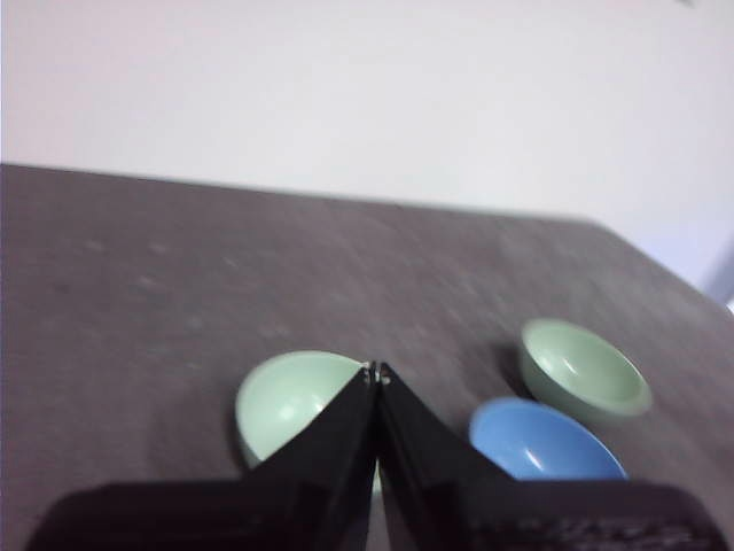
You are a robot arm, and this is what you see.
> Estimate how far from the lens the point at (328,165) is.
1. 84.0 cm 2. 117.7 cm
1
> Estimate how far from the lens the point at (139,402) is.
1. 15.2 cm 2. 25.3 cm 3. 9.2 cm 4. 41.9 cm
4
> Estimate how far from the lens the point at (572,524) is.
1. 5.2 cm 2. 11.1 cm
1
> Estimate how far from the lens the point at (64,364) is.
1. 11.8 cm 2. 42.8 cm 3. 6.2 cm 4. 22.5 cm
2
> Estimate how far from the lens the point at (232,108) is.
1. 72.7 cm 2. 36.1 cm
1
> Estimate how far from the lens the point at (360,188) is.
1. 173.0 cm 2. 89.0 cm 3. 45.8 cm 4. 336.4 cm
2
